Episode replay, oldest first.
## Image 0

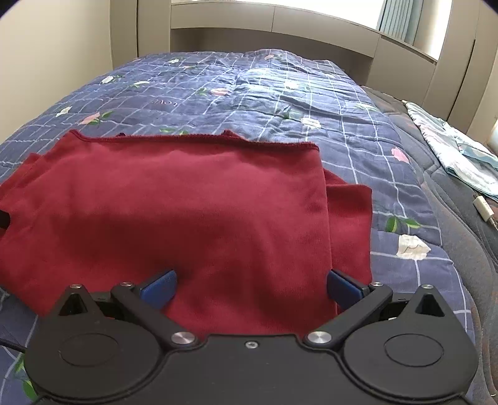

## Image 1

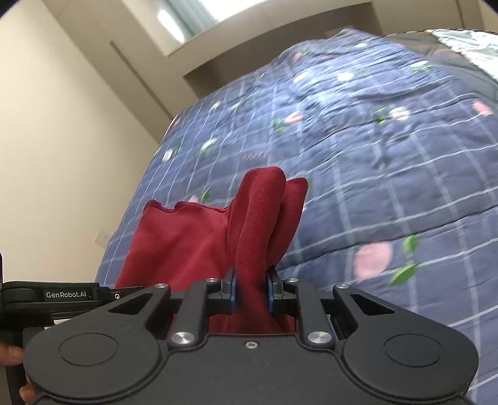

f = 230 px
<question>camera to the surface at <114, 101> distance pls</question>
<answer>approx. 1439 mm</answer>
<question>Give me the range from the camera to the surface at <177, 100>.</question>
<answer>approx. 1515 mm</answer>
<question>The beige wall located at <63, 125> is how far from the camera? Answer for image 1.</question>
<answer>approx. 1021 mm</answer>
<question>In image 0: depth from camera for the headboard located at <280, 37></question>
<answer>approx. 1406 mm</answer>
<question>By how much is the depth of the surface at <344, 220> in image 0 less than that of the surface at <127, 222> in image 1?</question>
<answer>384 mm</answer>
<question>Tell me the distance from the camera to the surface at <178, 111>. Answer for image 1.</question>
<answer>approx. 1591 mm</answer>
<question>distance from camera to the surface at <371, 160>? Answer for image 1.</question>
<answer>approx. 297 mm</answer>
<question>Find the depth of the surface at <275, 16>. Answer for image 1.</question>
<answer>approx. 1022 mm</answer>
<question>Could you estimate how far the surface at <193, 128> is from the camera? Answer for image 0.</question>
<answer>approx. 351 mm</answer>
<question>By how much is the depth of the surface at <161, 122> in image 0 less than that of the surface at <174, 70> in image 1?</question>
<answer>953 mm</answer>
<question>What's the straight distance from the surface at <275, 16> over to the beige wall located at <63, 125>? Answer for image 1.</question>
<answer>approx. 1466 mm</answer>
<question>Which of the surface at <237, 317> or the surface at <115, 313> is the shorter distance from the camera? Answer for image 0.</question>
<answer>the surface at <115, 313></answer>
